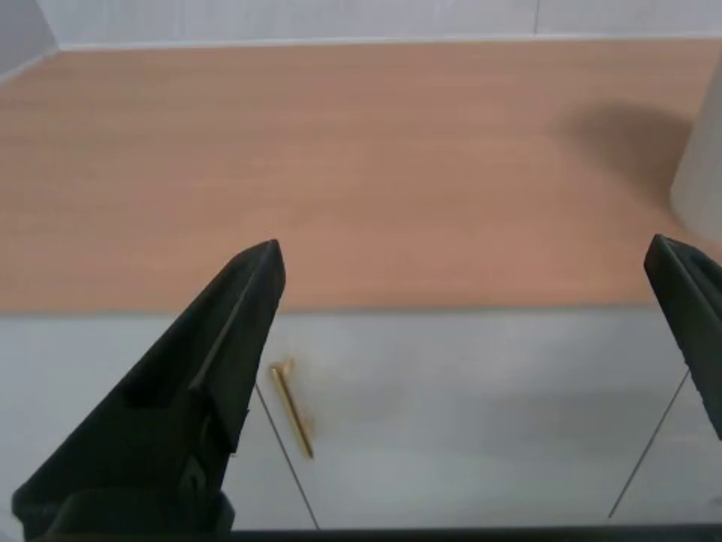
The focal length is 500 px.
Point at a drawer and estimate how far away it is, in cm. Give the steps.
Location: (485, 411)
Edge pixels: (273, 423), (661, 415)
Size in pixels = sqrt((661 - 273)^2 + (423 - 415)^2) = 388 px
True size: about 39.9 cm
Distance from the camera = focal length * true size / size in pixels = 500 * 39.9 / 388 = 51.4 cm
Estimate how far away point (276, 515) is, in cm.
67.3
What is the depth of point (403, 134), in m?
0.544
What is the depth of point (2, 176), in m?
0.490
